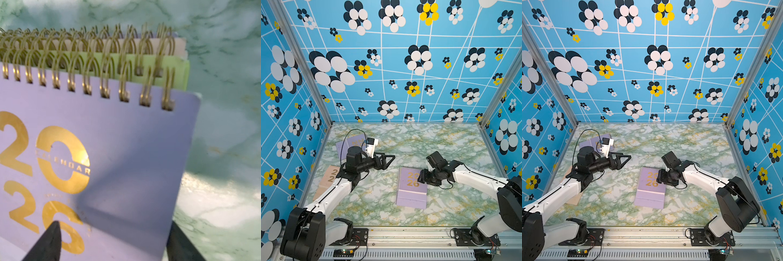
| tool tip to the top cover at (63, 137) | 0.05 m |
